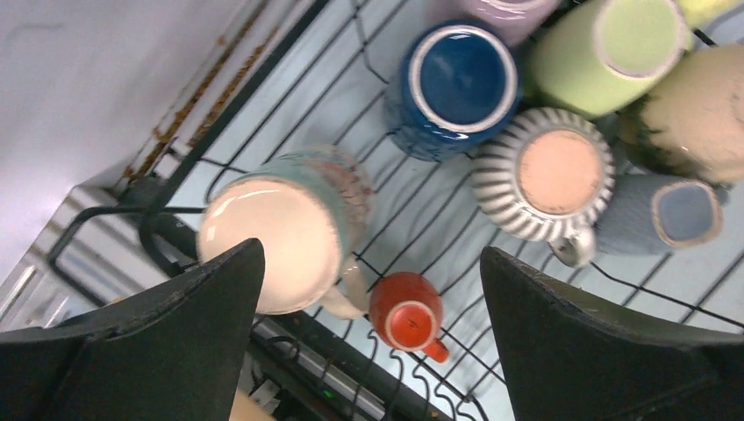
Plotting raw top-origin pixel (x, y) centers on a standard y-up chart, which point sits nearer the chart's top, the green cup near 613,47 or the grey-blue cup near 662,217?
the grey-blue cup
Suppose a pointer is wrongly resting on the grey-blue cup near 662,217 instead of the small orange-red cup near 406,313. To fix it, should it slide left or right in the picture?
left
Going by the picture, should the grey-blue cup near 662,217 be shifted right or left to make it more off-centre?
right
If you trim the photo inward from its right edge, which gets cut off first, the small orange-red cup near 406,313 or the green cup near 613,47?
the green cup
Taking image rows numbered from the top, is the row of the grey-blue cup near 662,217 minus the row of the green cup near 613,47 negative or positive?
positive
